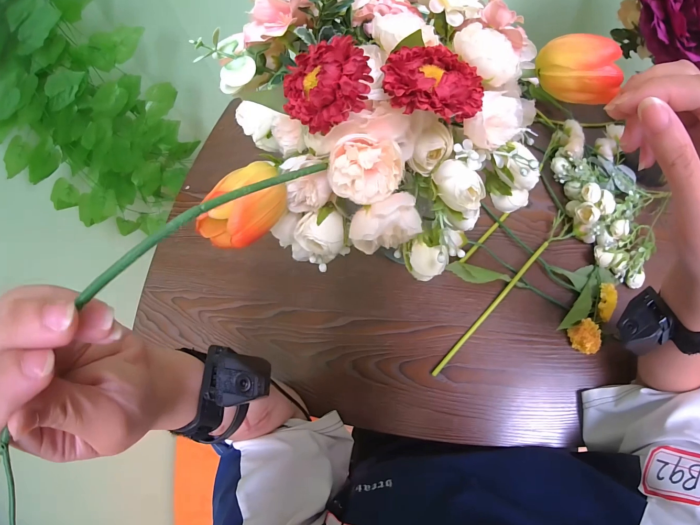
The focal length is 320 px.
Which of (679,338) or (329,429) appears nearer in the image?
(679,338)

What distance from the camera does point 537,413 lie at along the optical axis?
0.275m

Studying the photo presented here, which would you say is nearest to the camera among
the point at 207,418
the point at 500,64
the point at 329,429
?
the point at 500,64

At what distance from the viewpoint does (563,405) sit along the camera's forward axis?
269mm

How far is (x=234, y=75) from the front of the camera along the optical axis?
0.143 m

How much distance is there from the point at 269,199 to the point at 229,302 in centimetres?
34.0

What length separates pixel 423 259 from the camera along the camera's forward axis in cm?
16.9

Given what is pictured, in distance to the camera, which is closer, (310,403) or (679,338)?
(679,338)

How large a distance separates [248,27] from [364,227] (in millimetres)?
129

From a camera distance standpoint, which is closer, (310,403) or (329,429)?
(329,429)

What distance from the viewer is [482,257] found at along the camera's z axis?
1.165ft

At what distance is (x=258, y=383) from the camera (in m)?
0.173

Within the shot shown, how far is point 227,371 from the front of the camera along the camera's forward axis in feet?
0.565

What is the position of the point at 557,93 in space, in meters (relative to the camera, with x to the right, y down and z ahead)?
(0.097, -0.085, 0.116)

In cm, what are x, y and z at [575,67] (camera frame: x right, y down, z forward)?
(9.7, -9.1, 9.8)

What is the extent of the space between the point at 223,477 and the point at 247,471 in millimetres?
31

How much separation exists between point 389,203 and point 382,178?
0.042ft

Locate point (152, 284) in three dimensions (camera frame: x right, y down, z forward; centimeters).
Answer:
(-37.8, 3.9, 52.4)

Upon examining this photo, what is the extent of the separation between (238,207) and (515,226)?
34.2 cm

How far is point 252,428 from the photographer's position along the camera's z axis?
0.241 m

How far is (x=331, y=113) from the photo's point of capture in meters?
0.119

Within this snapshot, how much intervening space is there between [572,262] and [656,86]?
307 mm

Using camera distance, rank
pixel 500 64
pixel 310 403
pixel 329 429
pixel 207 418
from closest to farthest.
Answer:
1. pixel 500 64
2. pixel 207 418
3. pixel 329 429
4. pixel 310 403
